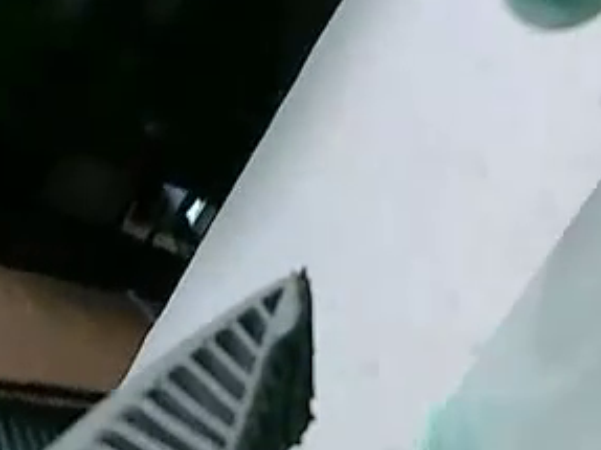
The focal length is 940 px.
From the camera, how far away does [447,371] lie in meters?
0.406

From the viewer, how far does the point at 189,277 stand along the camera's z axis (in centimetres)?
61.8

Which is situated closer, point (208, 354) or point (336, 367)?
point (208, 354)

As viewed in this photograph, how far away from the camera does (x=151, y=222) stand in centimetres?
184.5

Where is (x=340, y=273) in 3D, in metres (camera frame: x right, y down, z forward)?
(0.021, 0.025, 0.494)

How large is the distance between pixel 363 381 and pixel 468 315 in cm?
6.7

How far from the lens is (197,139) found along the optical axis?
77.1 centimetres

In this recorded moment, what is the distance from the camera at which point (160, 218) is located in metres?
1.849

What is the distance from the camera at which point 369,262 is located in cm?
47.9

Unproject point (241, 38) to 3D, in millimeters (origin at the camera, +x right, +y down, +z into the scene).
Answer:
(-46, -144, 730)

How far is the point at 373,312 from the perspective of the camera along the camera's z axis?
46.1cm

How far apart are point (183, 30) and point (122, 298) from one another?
0.878 meters

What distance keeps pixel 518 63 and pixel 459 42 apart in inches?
2.06

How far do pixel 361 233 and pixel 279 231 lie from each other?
0.078 meters

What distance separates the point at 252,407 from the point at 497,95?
36.5 cm

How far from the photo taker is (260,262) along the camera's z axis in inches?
21.97

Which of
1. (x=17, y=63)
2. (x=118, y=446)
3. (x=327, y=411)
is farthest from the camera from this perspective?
(x=17, y=63)

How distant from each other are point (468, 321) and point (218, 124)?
0.405 meters

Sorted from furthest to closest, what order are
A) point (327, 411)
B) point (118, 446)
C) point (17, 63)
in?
point (17, 63) > point (327, 411) > point (118, 446)

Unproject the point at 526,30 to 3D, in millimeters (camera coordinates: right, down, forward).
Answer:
(110, -95, 450)

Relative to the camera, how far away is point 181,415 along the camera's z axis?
0.344ft
